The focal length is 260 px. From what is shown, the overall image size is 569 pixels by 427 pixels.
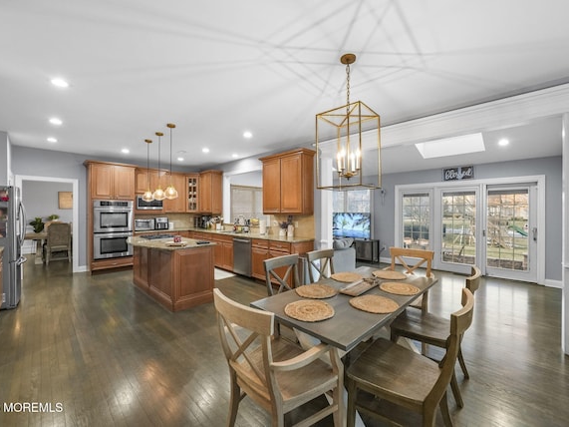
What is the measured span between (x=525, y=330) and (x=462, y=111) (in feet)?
8.67

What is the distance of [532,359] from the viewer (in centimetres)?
245

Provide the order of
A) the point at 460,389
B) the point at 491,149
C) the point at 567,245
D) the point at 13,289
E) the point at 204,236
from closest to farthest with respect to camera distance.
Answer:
the point at 460,389 < the point at 567,245 < the point at 13,289 < the point at 491,149 < the point at 204,236

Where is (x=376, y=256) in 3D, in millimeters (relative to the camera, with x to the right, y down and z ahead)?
(2412, 1143, 6939)

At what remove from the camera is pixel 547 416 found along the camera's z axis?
1.78 m

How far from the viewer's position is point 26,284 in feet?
15.5

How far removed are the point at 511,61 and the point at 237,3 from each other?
2.32 metres

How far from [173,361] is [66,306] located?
244cm

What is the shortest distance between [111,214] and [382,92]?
18.8ft

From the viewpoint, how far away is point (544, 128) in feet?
12.8

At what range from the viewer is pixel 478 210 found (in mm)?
5628

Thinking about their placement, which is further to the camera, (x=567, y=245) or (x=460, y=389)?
(x=567, y=245)

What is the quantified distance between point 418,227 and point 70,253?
29.4ft

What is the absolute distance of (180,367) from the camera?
2.31m

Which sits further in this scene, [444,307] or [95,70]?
[444,307]

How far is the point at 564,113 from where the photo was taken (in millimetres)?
2547

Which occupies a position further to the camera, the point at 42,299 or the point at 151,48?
the point at 42,299

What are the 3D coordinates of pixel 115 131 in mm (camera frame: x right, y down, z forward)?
(-2732, -1324, 4199)

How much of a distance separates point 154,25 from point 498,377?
12.5 ft

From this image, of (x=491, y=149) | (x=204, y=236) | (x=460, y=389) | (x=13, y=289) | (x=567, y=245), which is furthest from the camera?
(x=204, y=236)

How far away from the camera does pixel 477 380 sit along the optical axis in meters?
2.14

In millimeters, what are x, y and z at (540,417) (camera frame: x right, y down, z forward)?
(1709, 1361, 1769)

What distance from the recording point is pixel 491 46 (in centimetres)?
206
